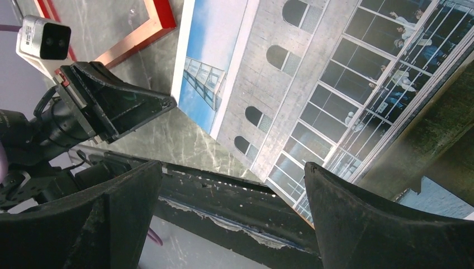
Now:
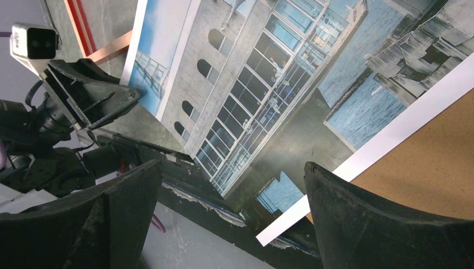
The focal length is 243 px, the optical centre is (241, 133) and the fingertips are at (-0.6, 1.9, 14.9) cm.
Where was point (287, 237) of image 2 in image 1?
[281, 236]
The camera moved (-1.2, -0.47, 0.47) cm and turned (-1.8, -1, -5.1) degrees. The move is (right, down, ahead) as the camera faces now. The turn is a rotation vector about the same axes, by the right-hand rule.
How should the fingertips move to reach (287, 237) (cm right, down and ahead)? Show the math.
Match in image 1: (281, 236)
Lens distortion: small
Without the rotation = (281, 236) rotated by (1.8, 1, 5.1) degrees = (276, 231)
Disparity in x = 276 − 287 = -11 px
Pixels from centre = 276 − 241 = 35 px
Depth = (focal length × move right − pixels from centre × move ahead) ÷ disparity = (243 × (-1.2) − 35 × 0.47) ÷ (-11) = (-291.6 − 16.45) ÷ (-11) = -308.05 ÷ (-11) = 28.0 cm
Right of the camera = (x − centre x) × depth ÷ focal length = (287 − 241) × 28.0 ÷ 243 = 5.3 cm
Down from the camera = (y − centre y) × depth ÷ focal length = (237 − 133) × 28.0 ÷ 243 = 12.0 cm
Offset = (right, down, depth) − fingertips = (5.3, 12.0, 28.0) − (-0.6, 1.9, 14.9) = (5.9, 10.1, 13.1) cm
Between the fingers? no
